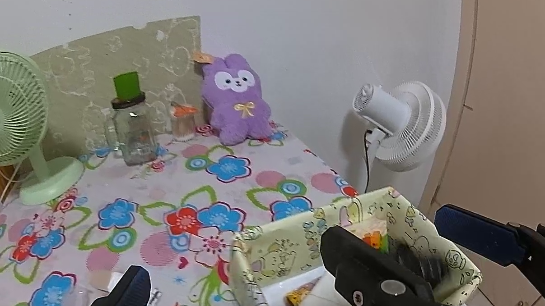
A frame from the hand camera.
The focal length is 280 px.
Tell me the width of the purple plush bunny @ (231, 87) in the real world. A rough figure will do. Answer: Close to 12 cm.
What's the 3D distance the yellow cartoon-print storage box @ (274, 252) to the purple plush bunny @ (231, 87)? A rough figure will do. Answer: They're about 42 cm apart.
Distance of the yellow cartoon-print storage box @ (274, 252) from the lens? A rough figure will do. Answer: It's 26 cm away.
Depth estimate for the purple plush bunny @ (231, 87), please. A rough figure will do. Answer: Around 57 cm.
